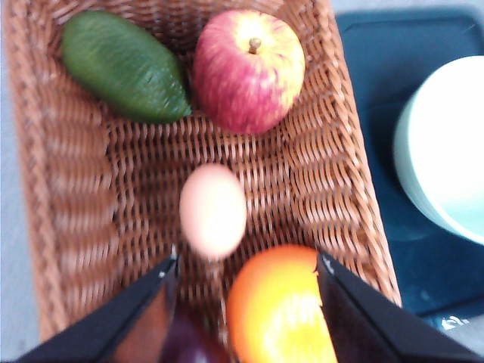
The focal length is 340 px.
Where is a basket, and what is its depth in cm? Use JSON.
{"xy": [104, 175], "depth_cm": 23.1}
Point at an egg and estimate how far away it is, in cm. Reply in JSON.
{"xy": [212, 198], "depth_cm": 21.2}
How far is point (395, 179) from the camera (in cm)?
29.3
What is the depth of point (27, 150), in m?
0.182
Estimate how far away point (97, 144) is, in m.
0.232
